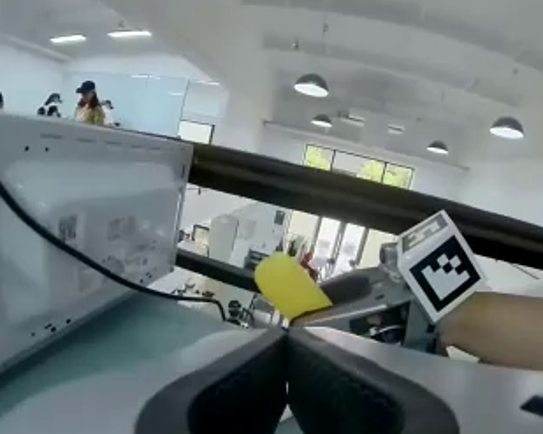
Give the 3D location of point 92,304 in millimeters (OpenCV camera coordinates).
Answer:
(-220, 110, 288)

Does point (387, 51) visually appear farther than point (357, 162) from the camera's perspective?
No

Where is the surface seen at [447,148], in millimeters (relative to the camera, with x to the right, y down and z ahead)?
(4303, -1639, 5626)

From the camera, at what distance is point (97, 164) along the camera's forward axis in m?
0.25

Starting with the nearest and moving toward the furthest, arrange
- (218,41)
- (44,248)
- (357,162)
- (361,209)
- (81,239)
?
(44,248) → (81,239) → (361,209) → (218,41) → (357,162)

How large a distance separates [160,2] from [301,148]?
4653mm

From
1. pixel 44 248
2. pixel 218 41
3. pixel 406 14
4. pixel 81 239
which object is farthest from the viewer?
pixel 218 41

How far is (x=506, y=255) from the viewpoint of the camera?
329mm

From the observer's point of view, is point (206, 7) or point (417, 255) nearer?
point (417, 255)

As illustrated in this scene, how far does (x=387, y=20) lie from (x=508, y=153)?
4262 millimetres

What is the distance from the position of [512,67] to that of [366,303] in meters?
5.29

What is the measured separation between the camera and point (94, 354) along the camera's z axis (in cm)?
28.2

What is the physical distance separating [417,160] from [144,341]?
7.25 metres

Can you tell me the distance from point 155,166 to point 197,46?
370.9cm

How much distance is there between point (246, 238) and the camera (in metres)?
6.77

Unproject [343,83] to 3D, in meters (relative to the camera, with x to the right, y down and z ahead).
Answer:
(1.574, -2.928, 5.278)

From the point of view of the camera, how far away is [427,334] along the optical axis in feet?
0.71

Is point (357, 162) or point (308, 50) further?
point (357, 162)

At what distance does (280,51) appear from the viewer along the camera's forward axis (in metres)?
4.73

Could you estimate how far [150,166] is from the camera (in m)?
0.34

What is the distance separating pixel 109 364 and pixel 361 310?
0.976 feet

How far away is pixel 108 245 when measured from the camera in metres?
0.28

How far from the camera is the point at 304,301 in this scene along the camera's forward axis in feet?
0.90
